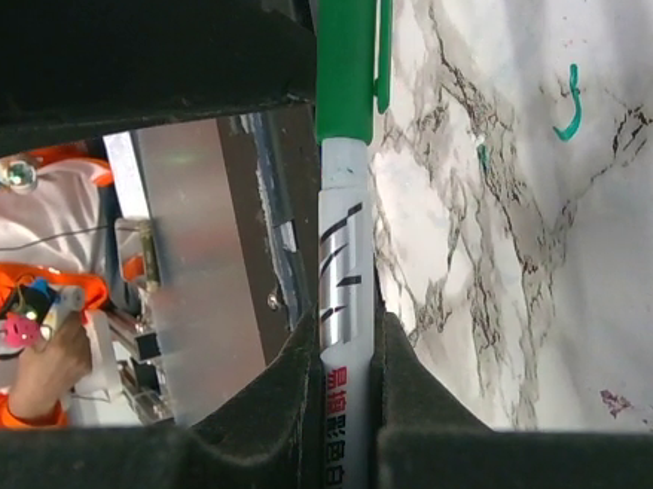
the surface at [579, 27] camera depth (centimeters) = 13.3
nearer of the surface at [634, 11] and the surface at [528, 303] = surface at [634, 11]
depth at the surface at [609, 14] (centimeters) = 12.5
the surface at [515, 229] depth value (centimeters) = 16.5
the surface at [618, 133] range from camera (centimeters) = 12.9
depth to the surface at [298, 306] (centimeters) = 32.3
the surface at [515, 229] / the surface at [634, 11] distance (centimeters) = 6.6
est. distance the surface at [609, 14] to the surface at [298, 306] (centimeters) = 23.0
